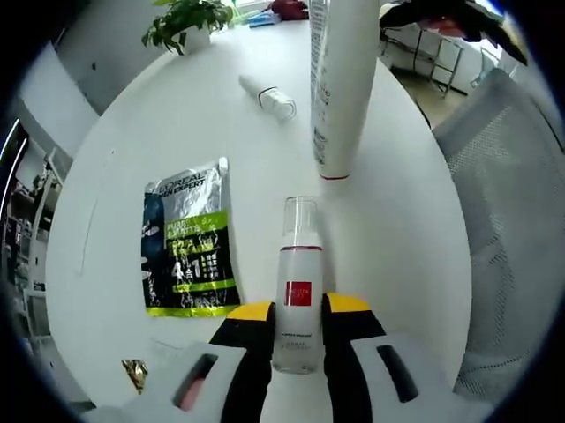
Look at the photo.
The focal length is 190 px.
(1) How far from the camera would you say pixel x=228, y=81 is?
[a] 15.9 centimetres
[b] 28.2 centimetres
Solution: b
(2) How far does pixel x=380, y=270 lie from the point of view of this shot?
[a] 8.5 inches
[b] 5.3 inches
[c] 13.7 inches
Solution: b
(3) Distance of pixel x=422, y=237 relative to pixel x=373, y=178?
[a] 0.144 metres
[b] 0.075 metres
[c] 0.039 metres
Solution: b
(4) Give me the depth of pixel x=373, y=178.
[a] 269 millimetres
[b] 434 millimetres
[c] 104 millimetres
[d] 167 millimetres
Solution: d
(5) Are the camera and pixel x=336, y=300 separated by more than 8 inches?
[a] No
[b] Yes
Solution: a
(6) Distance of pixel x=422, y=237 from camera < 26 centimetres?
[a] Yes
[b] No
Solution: a
